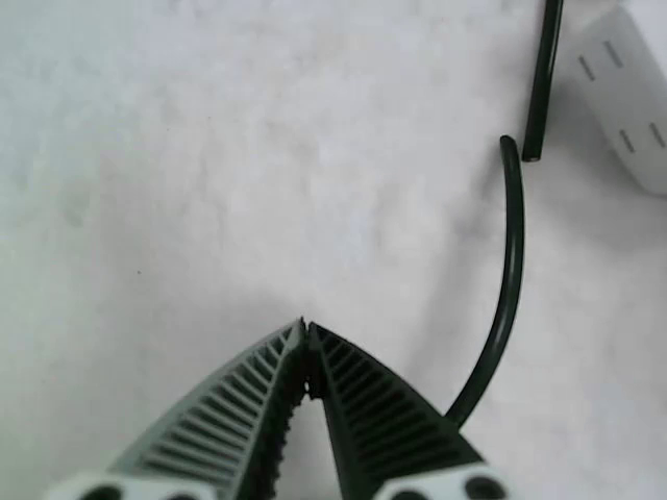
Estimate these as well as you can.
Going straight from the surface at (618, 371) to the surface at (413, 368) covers 0.054 m.
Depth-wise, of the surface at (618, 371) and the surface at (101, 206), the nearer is the surface at (618, 371).
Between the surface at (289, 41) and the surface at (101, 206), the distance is 0.090 m.
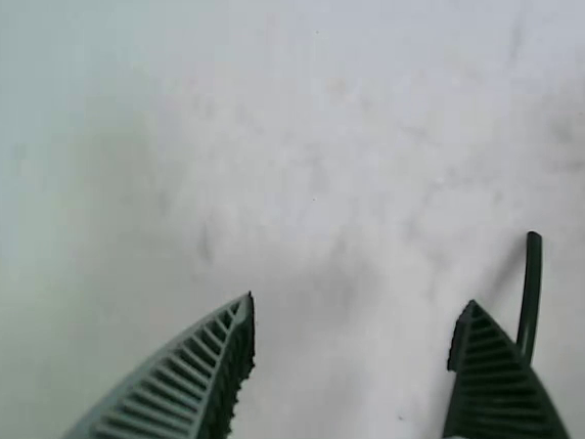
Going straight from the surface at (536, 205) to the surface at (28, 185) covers 0.212 m.
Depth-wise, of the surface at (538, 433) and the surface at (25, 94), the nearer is the surface at (538, 433).
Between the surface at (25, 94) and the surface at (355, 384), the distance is 0.204 m.
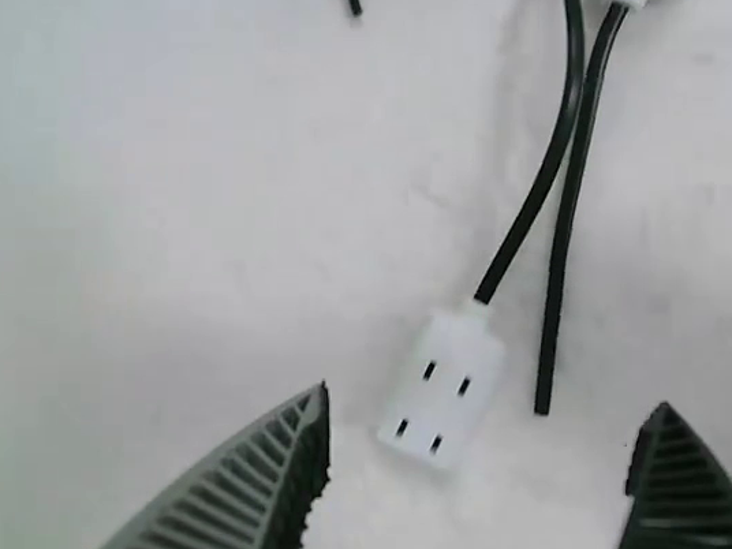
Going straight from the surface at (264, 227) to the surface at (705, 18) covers 0.156 m.
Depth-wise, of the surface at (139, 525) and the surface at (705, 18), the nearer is the surface at (139, 525).
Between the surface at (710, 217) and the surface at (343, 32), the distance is 0.134 m.
